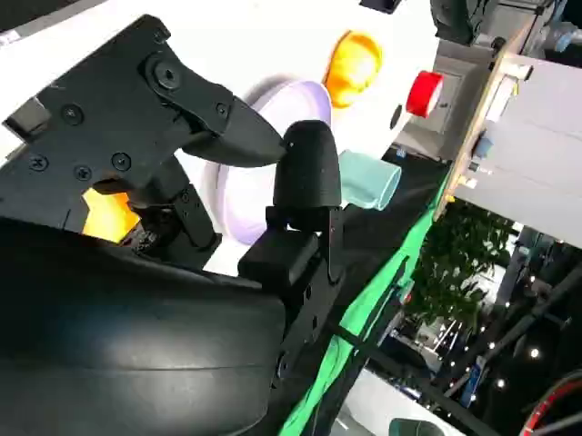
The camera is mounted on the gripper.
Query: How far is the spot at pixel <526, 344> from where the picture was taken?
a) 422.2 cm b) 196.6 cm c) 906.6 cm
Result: a
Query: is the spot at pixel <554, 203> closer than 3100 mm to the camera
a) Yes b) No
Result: a
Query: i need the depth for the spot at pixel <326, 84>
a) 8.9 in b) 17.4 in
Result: b
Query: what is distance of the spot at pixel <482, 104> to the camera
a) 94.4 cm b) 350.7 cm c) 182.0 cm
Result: c
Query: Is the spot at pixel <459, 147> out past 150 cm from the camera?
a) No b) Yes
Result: b
